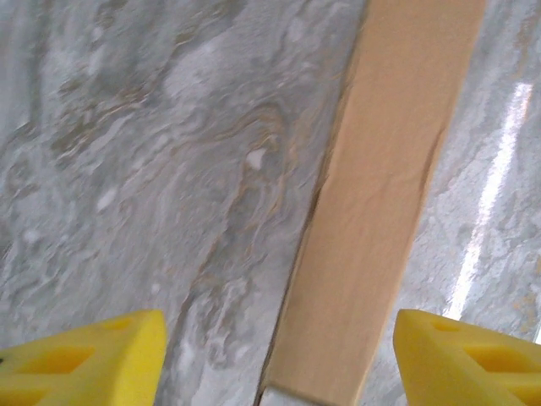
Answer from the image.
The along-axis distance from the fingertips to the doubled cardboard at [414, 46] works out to 4.2 inches.
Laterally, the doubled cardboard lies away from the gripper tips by 2.5 inches to the right.
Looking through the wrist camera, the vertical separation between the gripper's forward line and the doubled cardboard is 2.8 inches up.
